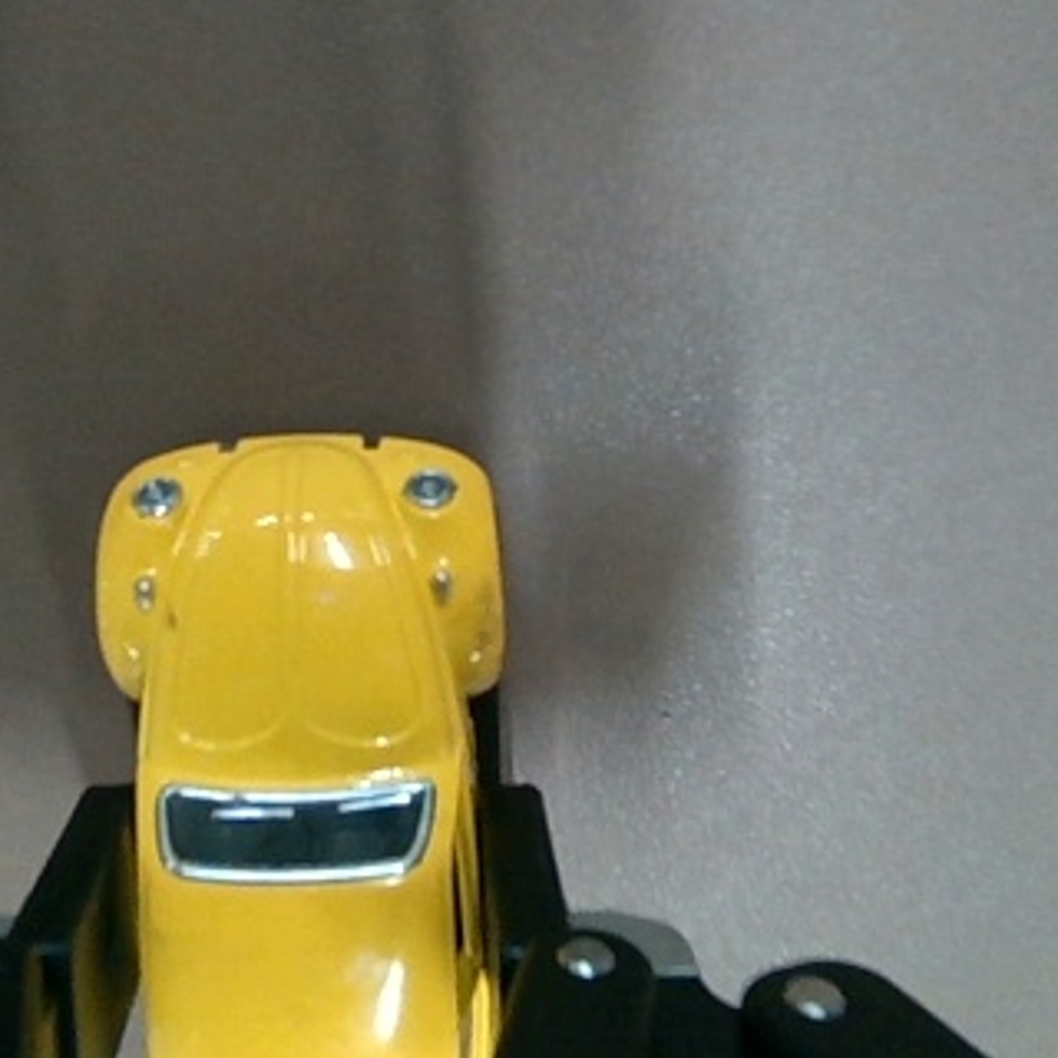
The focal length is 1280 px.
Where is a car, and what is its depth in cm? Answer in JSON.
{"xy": [299, 834], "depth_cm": 12.4}
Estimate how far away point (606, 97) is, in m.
0.15
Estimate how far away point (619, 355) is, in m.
0.15
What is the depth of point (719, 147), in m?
0.15
